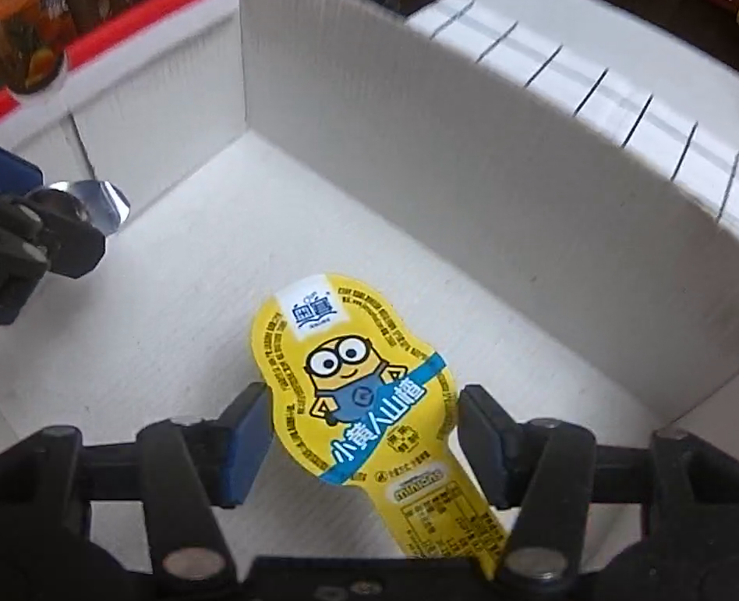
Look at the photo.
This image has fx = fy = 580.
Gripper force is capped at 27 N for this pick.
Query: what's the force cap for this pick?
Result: 27 N
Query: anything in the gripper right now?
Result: Fingers are around the yellow pack, grip not clear
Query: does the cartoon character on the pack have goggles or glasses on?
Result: Yes, it's wearing round ones over both eyes.
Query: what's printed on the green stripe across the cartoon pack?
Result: The stripe is blue, not green, and it has white Chinese characters on it.
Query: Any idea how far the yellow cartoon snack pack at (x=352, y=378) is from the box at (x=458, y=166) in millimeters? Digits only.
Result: 115
